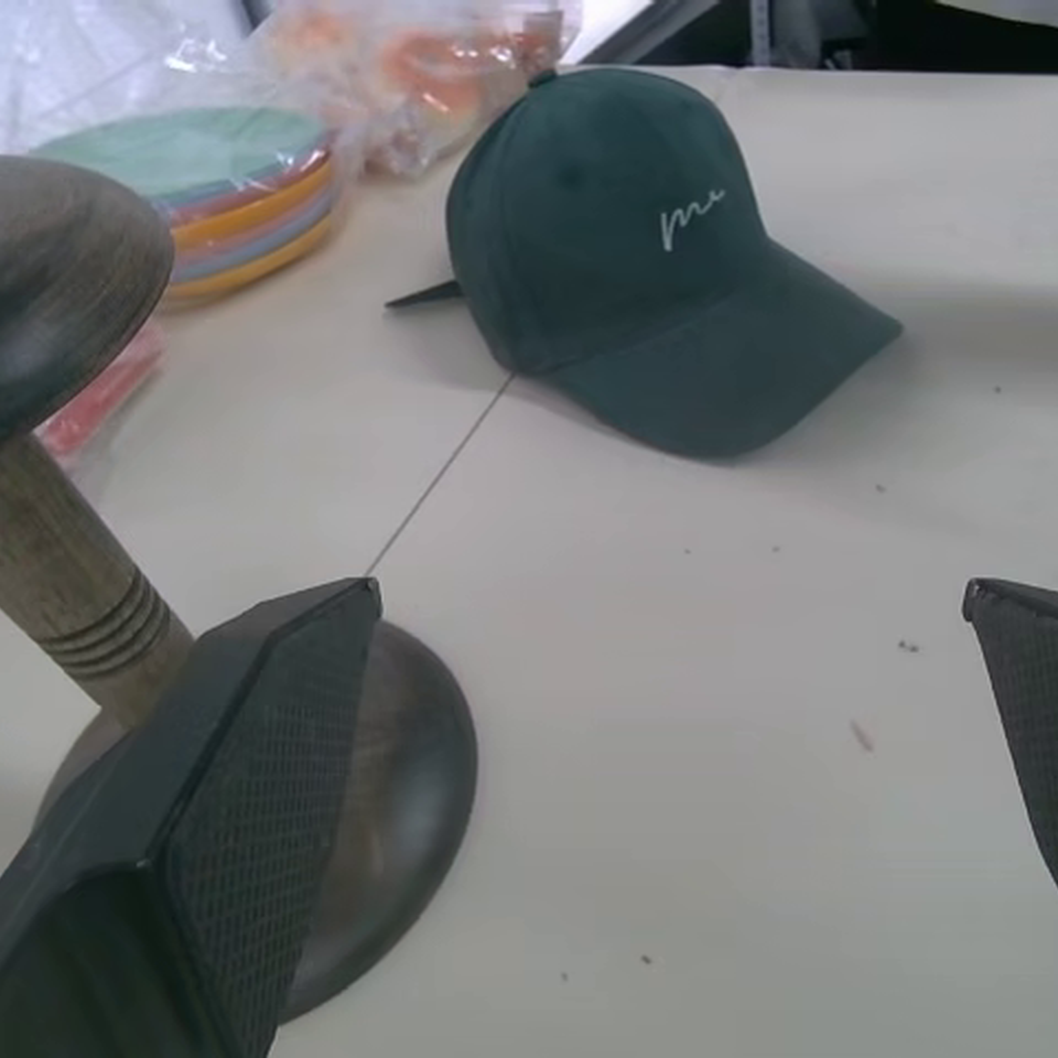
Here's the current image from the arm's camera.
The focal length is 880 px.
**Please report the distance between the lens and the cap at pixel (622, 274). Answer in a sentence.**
The cap at pixel (622, 274) lies at roughly 40.9 cm from the camera.

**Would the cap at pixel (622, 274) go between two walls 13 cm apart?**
nope

